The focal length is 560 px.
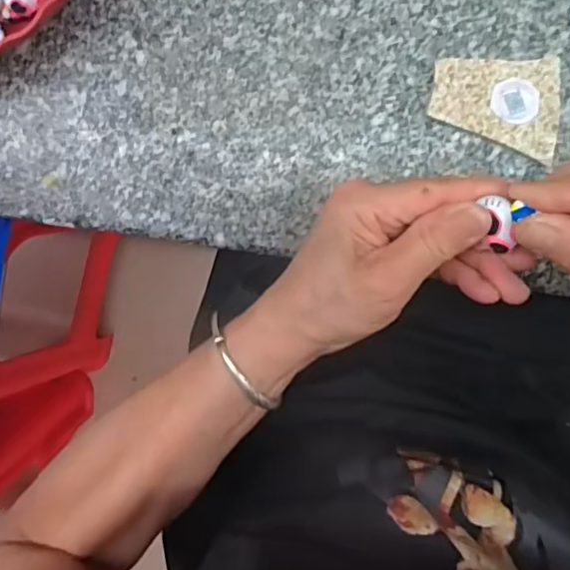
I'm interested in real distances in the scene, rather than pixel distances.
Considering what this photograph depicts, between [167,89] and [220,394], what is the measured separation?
0.620 feet

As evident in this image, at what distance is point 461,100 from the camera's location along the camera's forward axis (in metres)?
0.324

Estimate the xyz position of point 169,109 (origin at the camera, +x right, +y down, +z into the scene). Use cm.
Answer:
(-7.5, -11.4, 34.0)

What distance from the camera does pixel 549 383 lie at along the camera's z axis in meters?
0.429

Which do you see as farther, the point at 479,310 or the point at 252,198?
the point at 479,310

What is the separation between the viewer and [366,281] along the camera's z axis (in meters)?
0.255

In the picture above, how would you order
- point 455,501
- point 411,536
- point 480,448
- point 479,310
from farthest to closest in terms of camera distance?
point 479,310
point 480,448
point 455,501
point 411,536

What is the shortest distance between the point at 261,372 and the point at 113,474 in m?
0.092

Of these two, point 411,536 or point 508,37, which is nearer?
point 411,536

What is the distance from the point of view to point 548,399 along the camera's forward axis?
430 mm

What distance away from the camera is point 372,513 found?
30.4 cm

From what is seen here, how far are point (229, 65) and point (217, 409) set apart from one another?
0.670 feet

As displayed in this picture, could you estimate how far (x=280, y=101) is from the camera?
337 mm

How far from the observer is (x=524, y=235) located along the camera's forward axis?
9.53 inches

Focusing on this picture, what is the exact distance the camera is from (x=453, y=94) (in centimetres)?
32.4

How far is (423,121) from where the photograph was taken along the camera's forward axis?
334 millimetres

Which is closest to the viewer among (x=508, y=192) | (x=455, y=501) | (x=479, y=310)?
(x=508, y=192)

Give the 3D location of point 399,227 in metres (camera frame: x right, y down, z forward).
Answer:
(0.053, -0.030, 0.268)

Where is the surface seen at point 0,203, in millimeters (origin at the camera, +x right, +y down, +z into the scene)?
(-193, -56, 357)

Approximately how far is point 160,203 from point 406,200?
0.163 m

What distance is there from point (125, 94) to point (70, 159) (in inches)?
2.22

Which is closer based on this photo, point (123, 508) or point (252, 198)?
point (123, 508)

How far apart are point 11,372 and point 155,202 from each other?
66.8 centimetres
